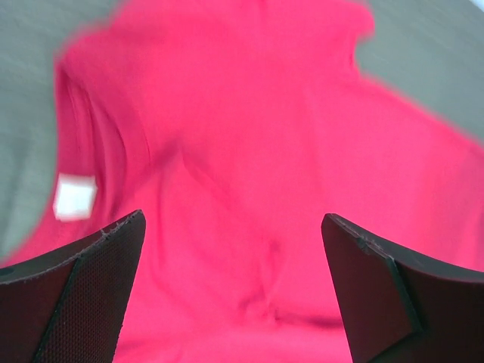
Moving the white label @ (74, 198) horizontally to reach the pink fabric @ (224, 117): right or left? right
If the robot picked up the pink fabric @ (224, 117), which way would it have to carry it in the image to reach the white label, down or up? down
